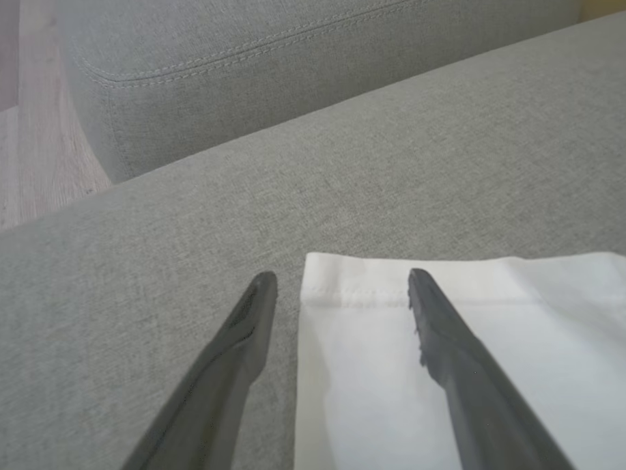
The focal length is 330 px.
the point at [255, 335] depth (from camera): 8.1 cm
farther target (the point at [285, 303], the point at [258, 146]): the point at [258, 146]
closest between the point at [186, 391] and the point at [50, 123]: the point at [186, 391]
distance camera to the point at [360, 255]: 12.3 cm
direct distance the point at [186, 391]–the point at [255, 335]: 2.0 cm
